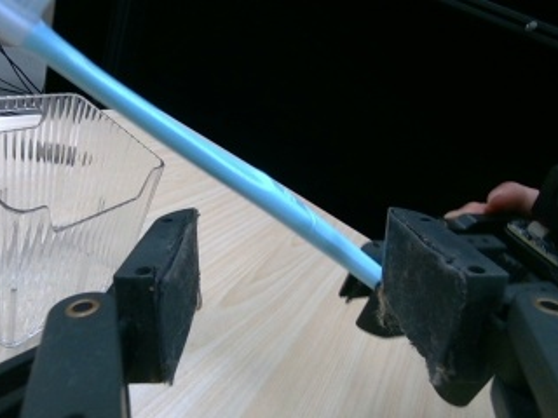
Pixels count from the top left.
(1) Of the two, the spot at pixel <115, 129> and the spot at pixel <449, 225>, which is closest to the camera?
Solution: The spot at pixel <449, 225>
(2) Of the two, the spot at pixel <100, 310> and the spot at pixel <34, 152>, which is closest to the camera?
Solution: The spot at pixel <100, 310>
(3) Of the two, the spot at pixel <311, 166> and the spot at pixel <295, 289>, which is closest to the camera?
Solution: The spot at pixel <295, 289>
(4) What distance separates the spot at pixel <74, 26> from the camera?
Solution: ~1061 millimetres
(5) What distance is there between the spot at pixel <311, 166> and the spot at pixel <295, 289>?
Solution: ~606 millimetres
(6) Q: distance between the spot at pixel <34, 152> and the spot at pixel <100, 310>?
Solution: ~240 millimetres
